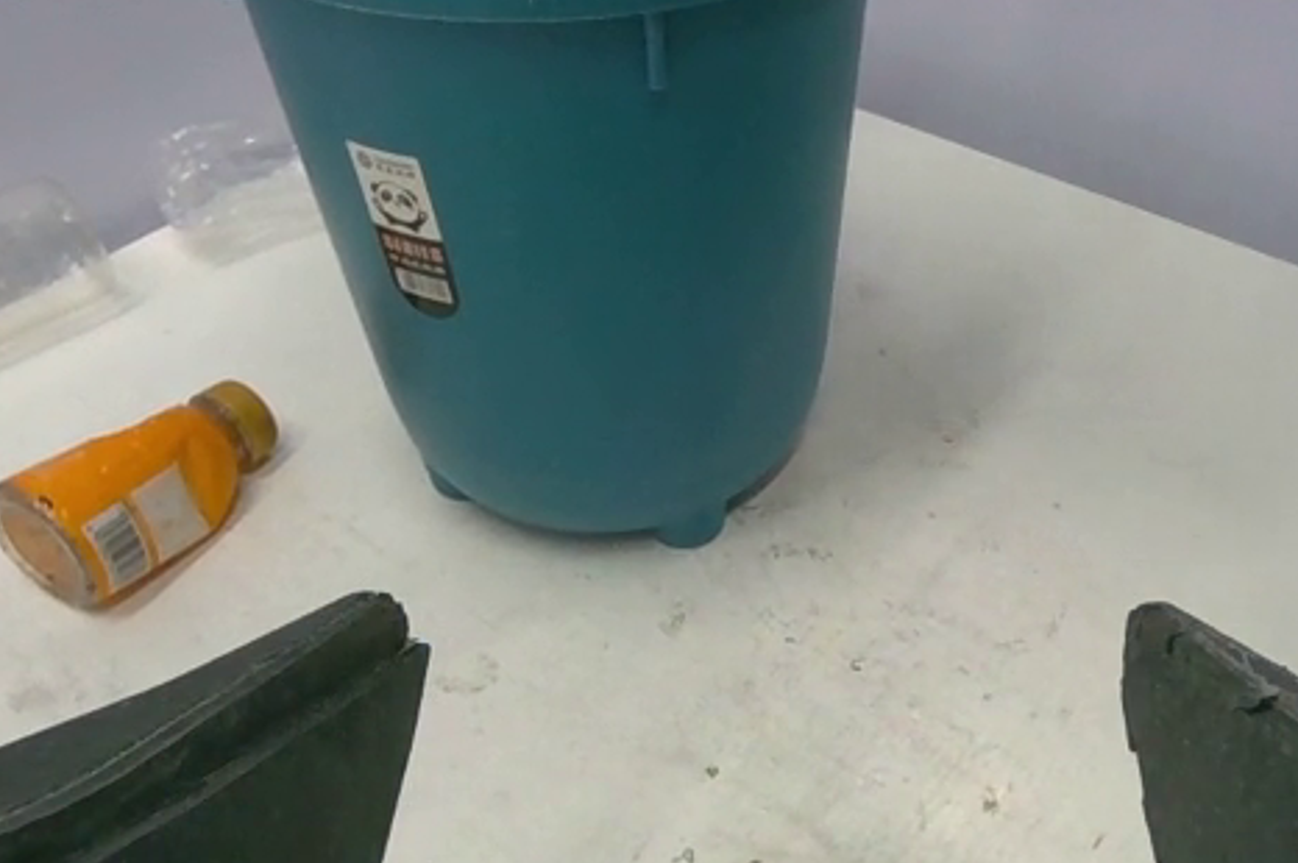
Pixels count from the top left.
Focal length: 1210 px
Does dragging the orange bottle near (118,505) leftward take it away from the middle of the image?
yes
If you guide a person facing the camera toward the orange bottle near (118,505) by clock directions, with 12 straight ahead, is it closer to 3 o'clock or 9 o'clock?
3 o'clock
